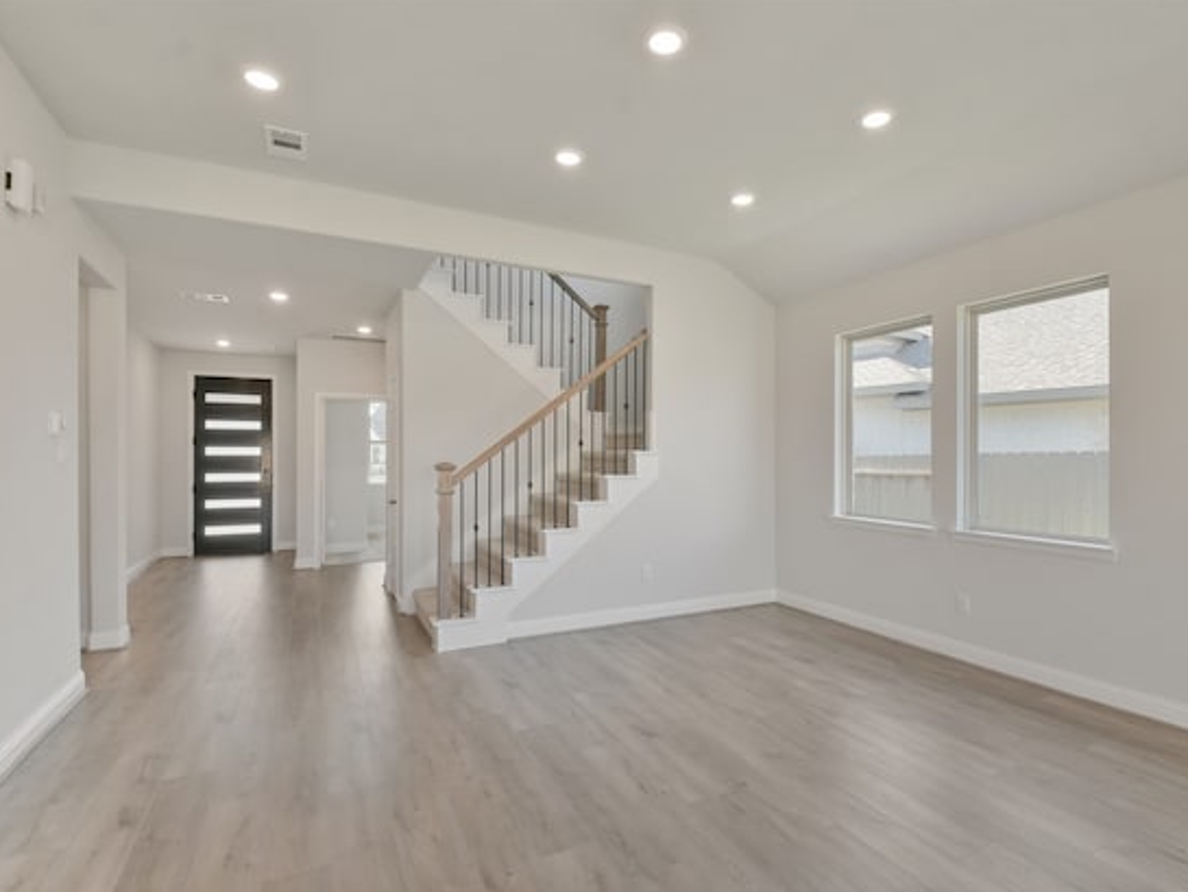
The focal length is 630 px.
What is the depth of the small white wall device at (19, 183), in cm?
255.3
